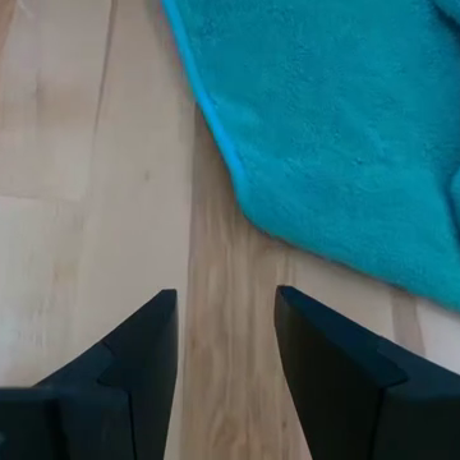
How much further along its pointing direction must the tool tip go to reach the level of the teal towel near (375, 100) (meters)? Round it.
0.13 meters from the fingertips.

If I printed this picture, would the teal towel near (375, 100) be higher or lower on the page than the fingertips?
In the picture, the teal towel near (375, 100) appears higher than the fingertips.

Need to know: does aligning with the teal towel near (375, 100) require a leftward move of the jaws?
no

